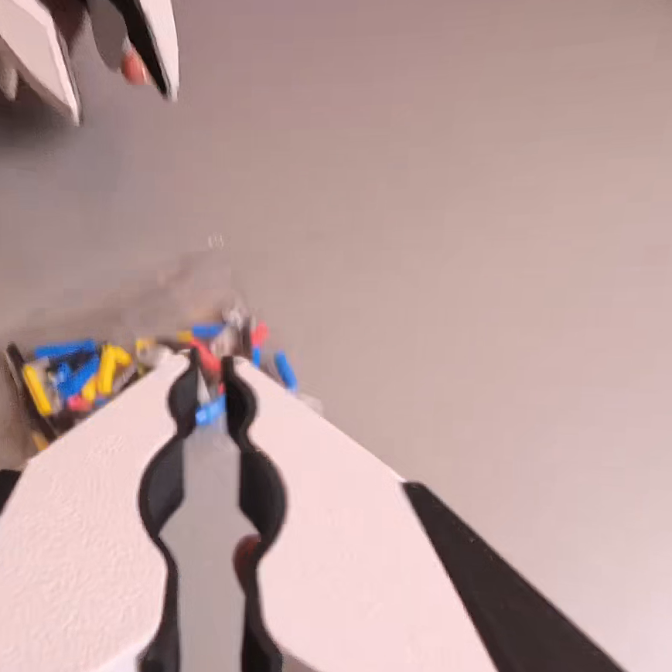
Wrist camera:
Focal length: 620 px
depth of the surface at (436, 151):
31 cm
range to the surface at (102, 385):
23 cm
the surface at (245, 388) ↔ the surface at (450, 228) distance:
18 cm
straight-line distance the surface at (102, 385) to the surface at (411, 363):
12 cm
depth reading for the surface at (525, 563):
20 cm
